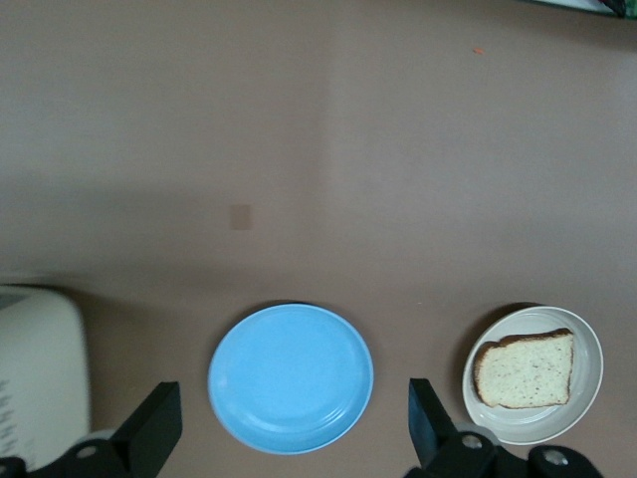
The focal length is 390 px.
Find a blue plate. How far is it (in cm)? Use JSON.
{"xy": [291, 375], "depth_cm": 48.6}
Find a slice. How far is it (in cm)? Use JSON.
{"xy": [521, 370], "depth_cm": 50.9}
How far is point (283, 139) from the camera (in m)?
0.444
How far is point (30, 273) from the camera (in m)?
0.435
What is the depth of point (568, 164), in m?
0.488
